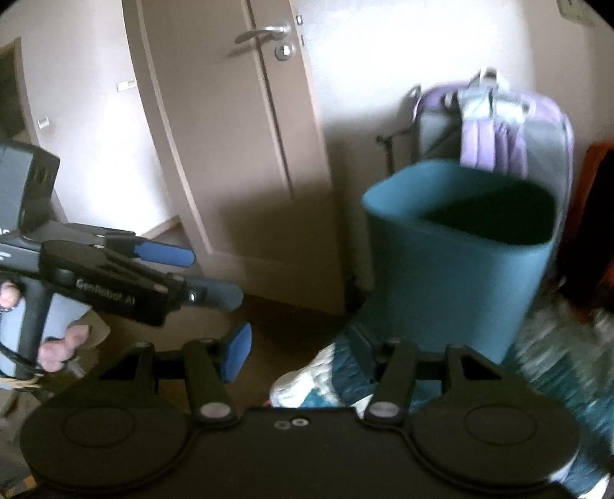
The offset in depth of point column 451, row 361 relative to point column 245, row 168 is -82.6 centimetres.
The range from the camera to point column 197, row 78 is 76.0 centimetres.
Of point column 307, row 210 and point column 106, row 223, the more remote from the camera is point column 106, row 223.
